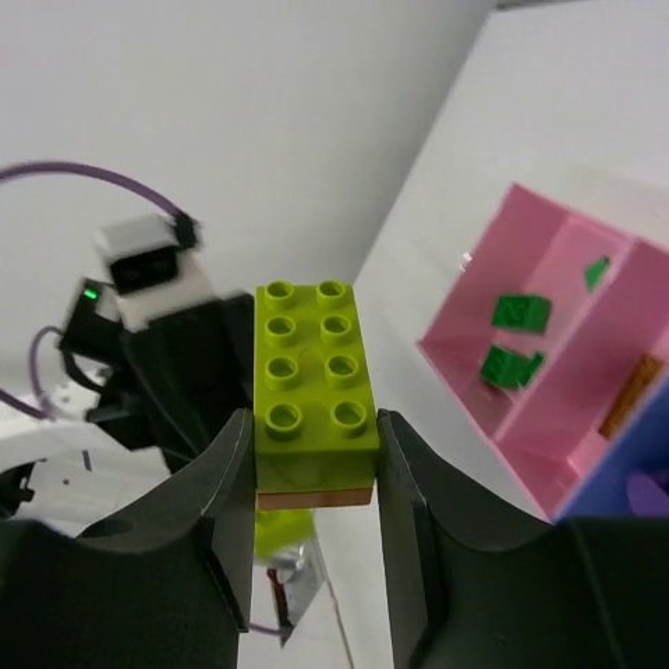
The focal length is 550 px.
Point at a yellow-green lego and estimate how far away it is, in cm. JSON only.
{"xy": [312, 396], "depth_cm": 14.4}
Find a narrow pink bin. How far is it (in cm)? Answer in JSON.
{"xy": [657, 298], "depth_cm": 34.9}
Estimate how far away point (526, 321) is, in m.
0.466
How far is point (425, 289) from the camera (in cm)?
67.6
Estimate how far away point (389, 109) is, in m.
0.847
